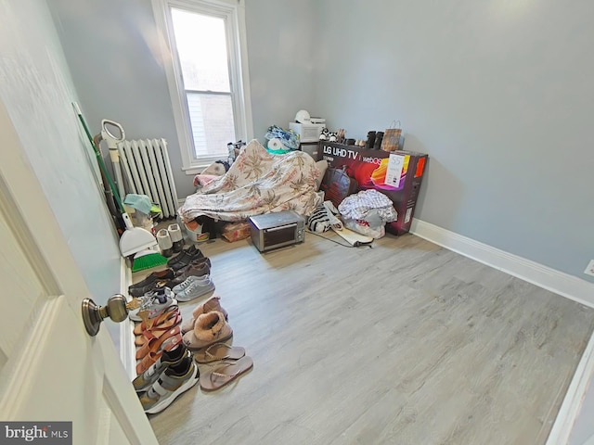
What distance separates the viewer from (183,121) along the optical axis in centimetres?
288

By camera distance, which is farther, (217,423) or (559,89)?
(559,89)

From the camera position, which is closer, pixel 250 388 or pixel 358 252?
pixel 250 388

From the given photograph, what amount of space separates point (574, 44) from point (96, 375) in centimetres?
271

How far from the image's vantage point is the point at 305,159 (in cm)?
270

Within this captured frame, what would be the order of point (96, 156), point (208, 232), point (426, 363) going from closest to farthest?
point (426, 363) < point (96, 156) < point (208, 232)

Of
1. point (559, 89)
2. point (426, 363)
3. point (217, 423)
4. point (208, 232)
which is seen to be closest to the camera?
point (217, 423)

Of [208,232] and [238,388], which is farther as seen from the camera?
[208,232]

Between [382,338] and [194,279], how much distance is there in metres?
1.31

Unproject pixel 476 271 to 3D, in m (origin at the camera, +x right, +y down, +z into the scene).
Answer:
(1.48, 0.40, 2.01)

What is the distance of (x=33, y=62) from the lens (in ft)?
3.56

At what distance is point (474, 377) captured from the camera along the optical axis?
4.02ft

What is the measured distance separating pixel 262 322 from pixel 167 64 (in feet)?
9.25

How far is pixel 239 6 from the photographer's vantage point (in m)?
2.78

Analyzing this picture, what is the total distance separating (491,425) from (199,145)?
3.49 metres

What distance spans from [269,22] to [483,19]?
227 centimetres

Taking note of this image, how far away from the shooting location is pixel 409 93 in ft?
7.84

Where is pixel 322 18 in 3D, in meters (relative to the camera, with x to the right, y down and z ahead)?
(0.32, -2.59, 3.09)

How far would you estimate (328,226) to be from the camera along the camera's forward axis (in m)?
2.64

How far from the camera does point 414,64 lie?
230cm

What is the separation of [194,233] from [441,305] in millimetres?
2132

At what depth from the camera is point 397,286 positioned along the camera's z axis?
1830 mm

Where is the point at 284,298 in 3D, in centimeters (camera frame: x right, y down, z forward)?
(-9, 53, 170)
